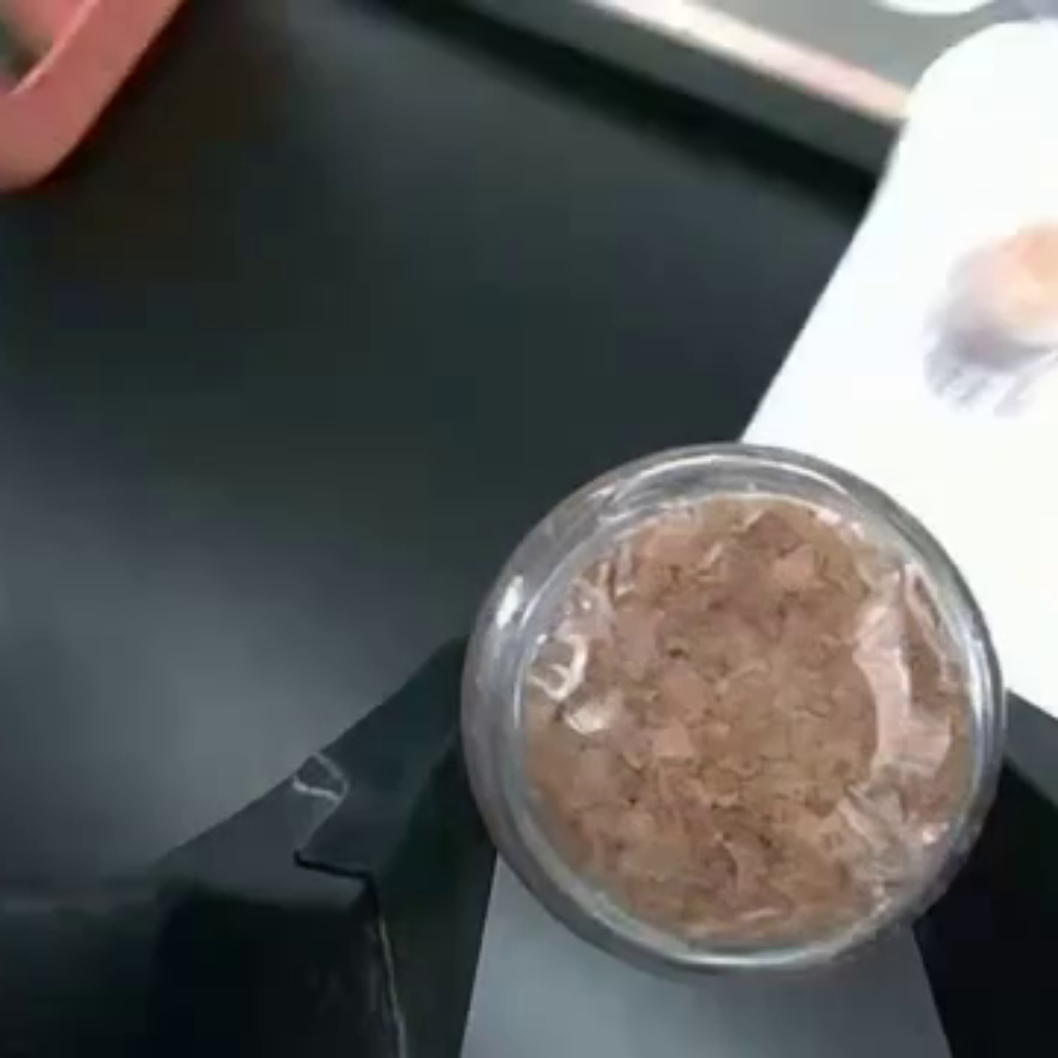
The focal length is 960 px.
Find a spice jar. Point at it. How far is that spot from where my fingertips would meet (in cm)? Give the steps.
Where the fingertips would meet: pixel (703, 686), depth: about 10.9 cm
Spice jar: pixel (730, 695), depth: about 7.0 cm
Ahead = object depth - fingertip depth = 7.0 - 10.9 = -3.9 cm
Right of the fingertips: about -0.2 cm
Down from the fingertips: about -0.6 cm
Distance = sqrt(ahead^2 + right^2 + down^2) = sqrt((-3.9)^2 + (-0.2)^2 + (-0.6)^2) = 4.0 cm
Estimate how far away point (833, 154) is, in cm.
31.4
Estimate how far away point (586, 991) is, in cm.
25.9
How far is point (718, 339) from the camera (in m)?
0.313
